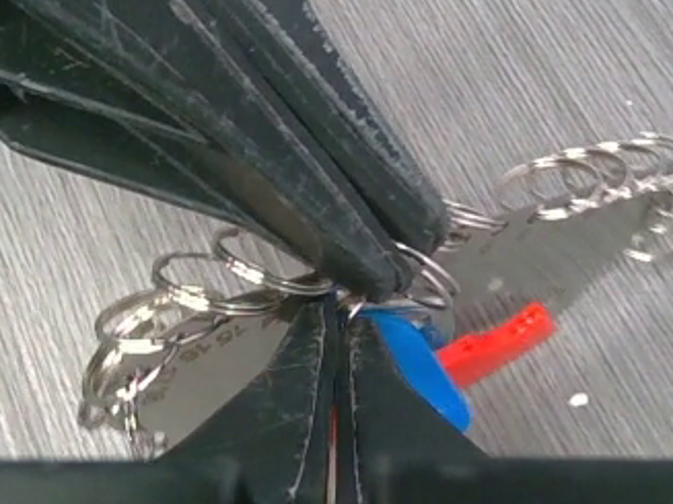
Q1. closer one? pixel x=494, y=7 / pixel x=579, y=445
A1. pixel x=579, y=445

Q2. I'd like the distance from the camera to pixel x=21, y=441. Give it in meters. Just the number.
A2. 0.245

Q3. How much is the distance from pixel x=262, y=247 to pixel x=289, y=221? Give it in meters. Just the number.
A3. 0.130

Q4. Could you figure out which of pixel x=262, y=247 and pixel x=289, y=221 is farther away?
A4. pixel x=262, y=247

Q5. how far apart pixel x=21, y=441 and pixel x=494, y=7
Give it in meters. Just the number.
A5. 0.204

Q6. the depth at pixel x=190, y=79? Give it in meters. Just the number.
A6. 0.104

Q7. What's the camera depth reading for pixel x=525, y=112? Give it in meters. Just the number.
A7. 0.256

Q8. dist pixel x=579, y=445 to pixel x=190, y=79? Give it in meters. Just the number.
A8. 0.169

